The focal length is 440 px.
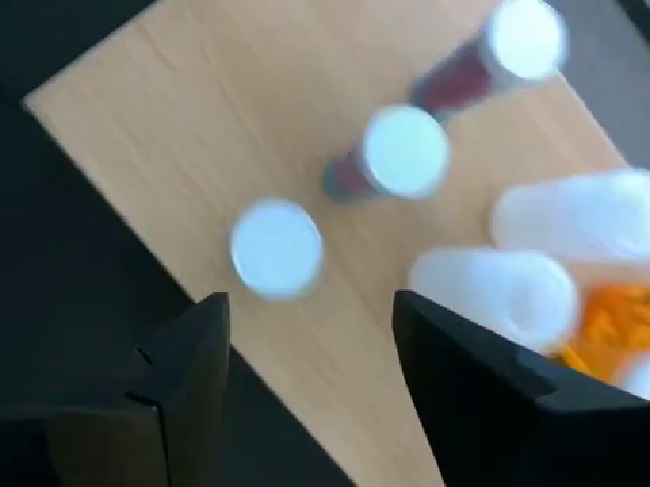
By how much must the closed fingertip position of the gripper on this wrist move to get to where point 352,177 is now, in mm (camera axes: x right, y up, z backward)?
(10, 42, -50)

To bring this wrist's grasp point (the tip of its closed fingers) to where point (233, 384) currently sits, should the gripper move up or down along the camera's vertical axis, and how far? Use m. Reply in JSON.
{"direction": "down", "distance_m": 0.055}

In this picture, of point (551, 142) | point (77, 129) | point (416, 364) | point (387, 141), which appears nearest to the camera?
point (416, 364)

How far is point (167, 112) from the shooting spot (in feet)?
0.580

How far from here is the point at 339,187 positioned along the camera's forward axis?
18.0 cm

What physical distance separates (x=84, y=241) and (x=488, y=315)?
183 mm

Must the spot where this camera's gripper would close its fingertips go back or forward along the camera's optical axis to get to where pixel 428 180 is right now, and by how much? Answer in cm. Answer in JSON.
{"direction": "forward", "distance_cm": 2.8}

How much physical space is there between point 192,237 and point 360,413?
0.347 ft

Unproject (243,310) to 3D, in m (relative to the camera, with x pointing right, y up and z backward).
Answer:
(-0.035, -0.028, -0.184)

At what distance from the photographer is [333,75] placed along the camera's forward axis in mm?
194

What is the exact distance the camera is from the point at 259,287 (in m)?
0.126

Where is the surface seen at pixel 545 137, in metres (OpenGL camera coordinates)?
(0.103, 0.050, -0.218)

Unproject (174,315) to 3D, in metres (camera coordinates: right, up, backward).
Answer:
(-0.077, -0.037, -0.219)

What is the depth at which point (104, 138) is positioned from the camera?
17.1cm

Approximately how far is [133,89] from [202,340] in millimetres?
138

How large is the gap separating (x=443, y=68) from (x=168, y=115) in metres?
0.112

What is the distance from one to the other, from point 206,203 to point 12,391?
0.137m

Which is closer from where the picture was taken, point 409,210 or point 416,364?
point 416,364

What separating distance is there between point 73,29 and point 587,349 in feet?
0.958

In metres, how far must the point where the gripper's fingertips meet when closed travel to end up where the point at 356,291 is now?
0.087

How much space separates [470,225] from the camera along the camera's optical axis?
209 mm

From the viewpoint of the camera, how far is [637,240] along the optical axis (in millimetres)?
157

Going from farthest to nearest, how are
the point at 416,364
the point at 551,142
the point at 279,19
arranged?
1. the point at 551,142
2. the point at 279,19
3. the point at 416,364

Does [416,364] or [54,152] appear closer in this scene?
[416,364]

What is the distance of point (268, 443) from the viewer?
22.9cm

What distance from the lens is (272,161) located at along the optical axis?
18.7cm
